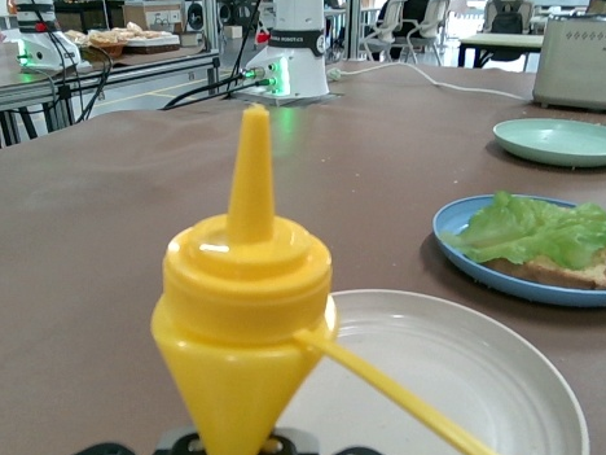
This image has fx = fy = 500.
| the spot at (316, 33) distance from viewpoint | 108cm |
| viewer distance to the spot at (493, 223) | 45cm |
| farther target (the spot at (268, 13), the spot at (324, 243)) | The spot at (268, 13) |
| depth at the spot at (582, 175) | 70cm |
| closer to camera (the spot at (569, 42) vs the spot at (400, 288)) | The spot at (400, 288) |
